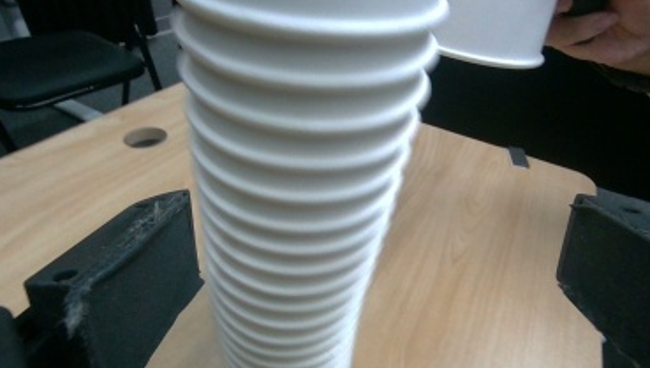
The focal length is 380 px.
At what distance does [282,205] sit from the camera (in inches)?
5.33

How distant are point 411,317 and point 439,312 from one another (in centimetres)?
2.5

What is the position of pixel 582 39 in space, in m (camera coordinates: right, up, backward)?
(0.178, 0.100, -0.258)

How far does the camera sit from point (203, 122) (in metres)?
0.133

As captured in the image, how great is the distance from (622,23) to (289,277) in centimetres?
27.7

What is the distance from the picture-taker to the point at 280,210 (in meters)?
0.138

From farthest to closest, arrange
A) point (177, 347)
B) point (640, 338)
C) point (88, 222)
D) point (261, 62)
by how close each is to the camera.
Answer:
point (88, 222) → point (177, 347) → point (261, 62) → point (640, 338)

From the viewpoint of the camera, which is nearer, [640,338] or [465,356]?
[640,338]

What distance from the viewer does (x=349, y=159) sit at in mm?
127

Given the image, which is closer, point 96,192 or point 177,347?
point 177,347

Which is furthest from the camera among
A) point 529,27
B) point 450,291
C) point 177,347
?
point 450,291

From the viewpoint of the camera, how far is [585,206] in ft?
0.253

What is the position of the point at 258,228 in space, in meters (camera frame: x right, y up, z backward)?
(-0.025, -0.017, -0.144)

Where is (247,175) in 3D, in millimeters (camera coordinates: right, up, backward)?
(-26, 3, -133)

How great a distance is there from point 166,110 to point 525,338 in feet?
1.673

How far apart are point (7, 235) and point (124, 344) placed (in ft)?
1.222

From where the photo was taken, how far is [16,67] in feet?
3.434

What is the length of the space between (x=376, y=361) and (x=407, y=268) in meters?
0.096

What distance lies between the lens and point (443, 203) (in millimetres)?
418

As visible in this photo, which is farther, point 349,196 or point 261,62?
point 349,196

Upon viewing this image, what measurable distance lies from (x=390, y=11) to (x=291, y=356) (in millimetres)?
168

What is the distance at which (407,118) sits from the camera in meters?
0.134

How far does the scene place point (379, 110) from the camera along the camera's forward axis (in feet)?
0.394
